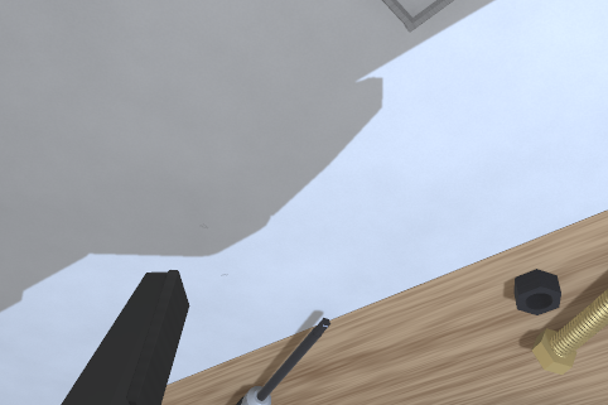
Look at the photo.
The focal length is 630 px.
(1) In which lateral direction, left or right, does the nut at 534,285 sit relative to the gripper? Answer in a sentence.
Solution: In this image, the nut at 534,285 sits on the gripper's right.
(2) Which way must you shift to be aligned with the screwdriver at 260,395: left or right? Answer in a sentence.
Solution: In the photo, the screwdriver at 260,395 is found to the left of the gripper.
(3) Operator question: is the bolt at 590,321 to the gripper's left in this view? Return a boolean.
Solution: false
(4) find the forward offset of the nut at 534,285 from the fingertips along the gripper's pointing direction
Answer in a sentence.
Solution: The approach depth from the fingertips to the nut at 534,285 is about 4.1 in.
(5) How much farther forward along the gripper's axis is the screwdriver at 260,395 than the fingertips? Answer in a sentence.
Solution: Ignoring sideways offset, the screwdriver at 260,395 is ahead of the fingertips along the tool axis by 3.8 in.
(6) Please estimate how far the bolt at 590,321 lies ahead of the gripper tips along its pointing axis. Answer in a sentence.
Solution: The forward distance from the fingertips along the approach axis to the bolt at 590,321 is 3.9 in.
